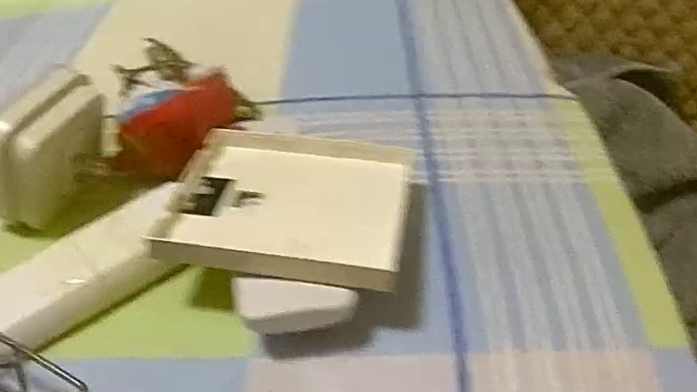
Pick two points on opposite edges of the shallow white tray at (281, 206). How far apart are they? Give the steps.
Actual span ≈ 9.2 cm
Edges: (175, 191), (404, 221)
Apparent span = √((404 - 175)² + (221 - 191)²) = 231 px
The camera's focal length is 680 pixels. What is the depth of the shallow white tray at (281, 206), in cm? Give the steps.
Distance = focal length · actual span / apparent span = 680 · 9.2 / 231 = 27.1 cm
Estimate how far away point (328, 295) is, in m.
0.231
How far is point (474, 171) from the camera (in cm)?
30.3
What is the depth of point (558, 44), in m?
0.685
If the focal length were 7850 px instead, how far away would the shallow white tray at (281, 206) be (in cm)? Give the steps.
Distance = focal length · actual span / apparent span = 7850 · 9.2 / 231 = 312.6 cm
